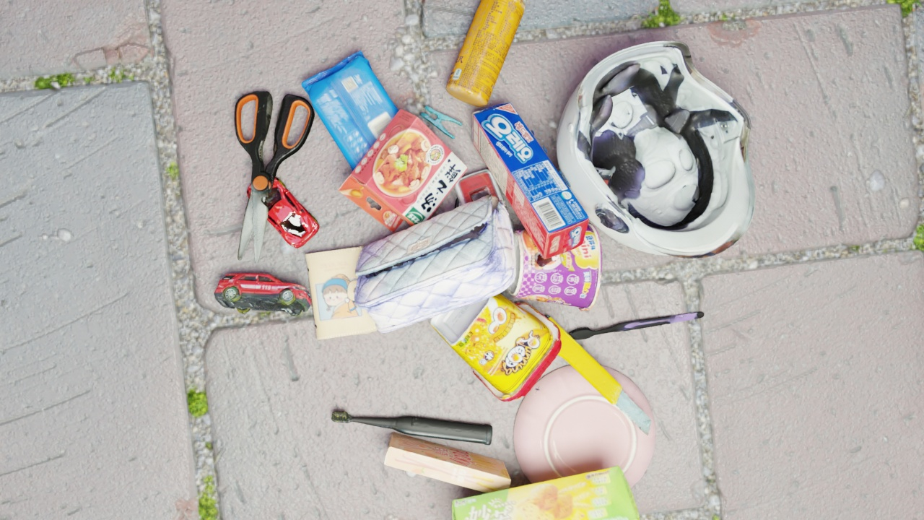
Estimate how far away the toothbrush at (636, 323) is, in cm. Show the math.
Edge pixels: (570, 335), (703, 315)
Physical size across the line of sight ≈ 18.1 cm
Size in pixels = √((703 − 570)² + (335 − 315)²) = 134 px
Focal length ≈ 660 px
Depth = focal length × physical size / size in pixels = 660 × 18.1 / 134 = 89.1 cm
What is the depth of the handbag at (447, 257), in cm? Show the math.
Edge pixels: (354, 295), (514, 239)
Physical size across the line of sight ≈ 20.3 cm
Size in pixels = √((514 − 354)² + (295 − 239)²) = 170 px
Depth = focal length × physical size / size in pixels = 660 × 20.3 / 170 = 78.8 cm
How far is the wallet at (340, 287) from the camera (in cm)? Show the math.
Edge pixels: (334, 249), (347, 336)
Physical size across the line of sight ≈ 11.5 cm
Size in pixels = √((347 − 334)² + (336 − 249)²) = 88 px
Depth = focal length × physical size / size in pixels = 660 × 11.5 / 88 = 86.2 cm
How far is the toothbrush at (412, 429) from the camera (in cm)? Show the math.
Edge pixels: (331, 415), (492, 434)
Physical size across the line of sight ≈ 21.3 cm
Size in pixels = √((492 − 331)² + (434 − 415)²) = 162 px
Depth = focal length × physical size / size in pixels = 660 × 21.3 / 162 = 86.8 cm
